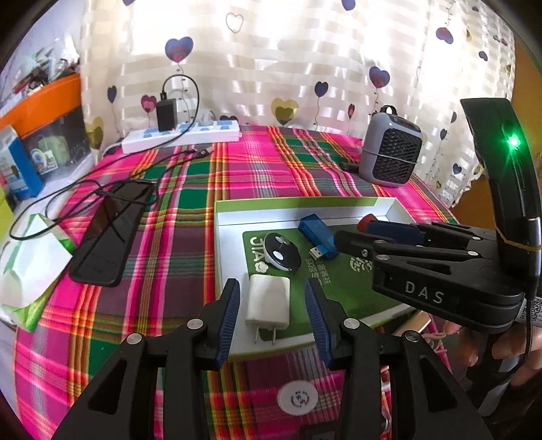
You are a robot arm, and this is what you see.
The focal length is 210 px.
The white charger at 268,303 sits 15.0 centimetres from the camera.
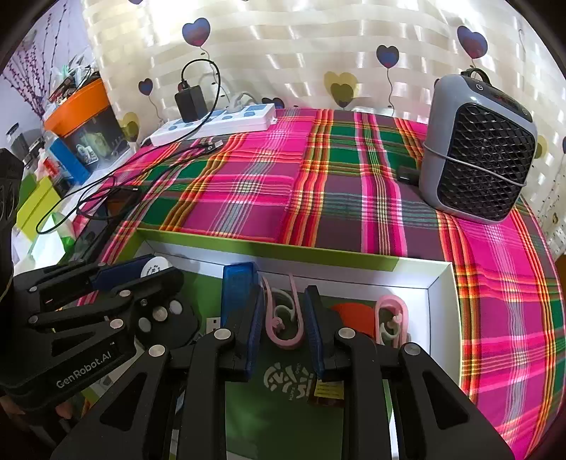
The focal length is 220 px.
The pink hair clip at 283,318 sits 13.3 centimetres from the camera.
